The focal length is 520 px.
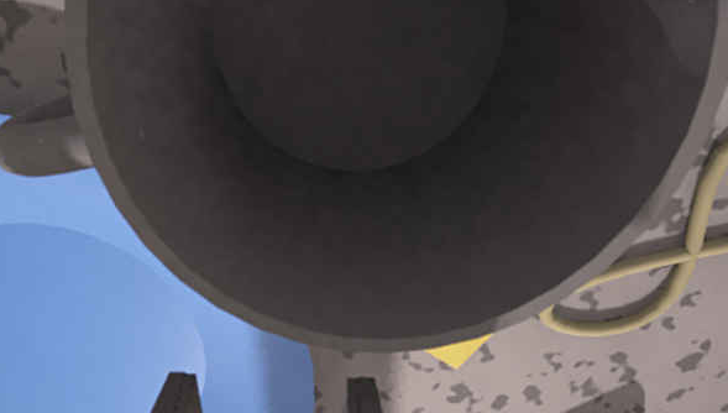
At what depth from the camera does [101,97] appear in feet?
0.243

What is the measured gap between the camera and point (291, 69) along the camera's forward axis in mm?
158

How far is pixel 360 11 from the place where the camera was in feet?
0.501

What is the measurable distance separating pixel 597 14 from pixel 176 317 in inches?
6.47

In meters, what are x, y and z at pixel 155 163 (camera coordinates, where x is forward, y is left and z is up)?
(0.090, 0.038, 0.008)

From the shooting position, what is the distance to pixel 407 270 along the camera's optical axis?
0.368 feet

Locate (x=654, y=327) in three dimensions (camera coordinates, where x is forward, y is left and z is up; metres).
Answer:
(0.211, -0.111, -0.047)

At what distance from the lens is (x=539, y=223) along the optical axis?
104mm

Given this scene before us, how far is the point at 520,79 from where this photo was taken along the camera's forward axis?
0.141 metres

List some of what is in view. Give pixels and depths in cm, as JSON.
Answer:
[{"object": "plate", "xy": [9, 334], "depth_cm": 18.9}, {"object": "mug", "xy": [387, 111], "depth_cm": 16.5}]

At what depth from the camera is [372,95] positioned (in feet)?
0.534

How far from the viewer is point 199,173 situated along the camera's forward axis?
108 millimetres

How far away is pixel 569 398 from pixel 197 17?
8.03 inches
